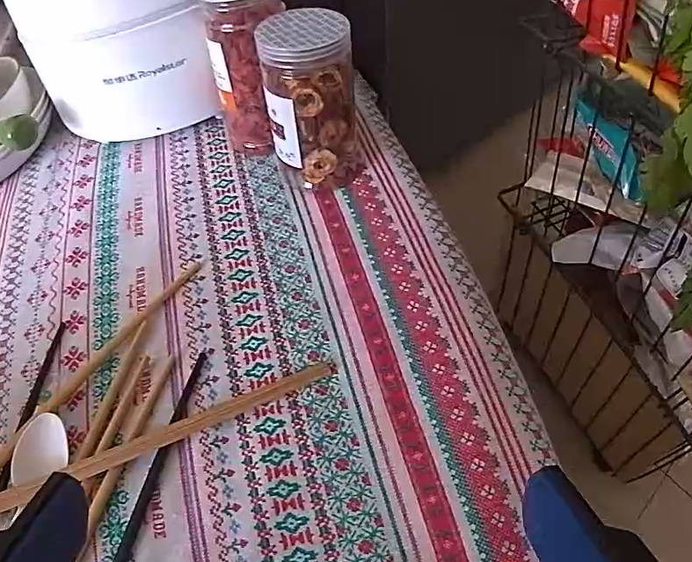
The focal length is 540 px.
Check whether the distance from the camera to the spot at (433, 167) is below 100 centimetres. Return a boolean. True
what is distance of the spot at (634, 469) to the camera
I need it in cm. 45.8
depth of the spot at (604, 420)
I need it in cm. 48.4
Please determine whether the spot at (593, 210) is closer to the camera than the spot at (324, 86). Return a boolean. False
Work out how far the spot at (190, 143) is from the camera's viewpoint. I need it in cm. 42.9
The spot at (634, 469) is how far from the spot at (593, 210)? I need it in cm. 25.5
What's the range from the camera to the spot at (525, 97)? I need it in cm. 90.7
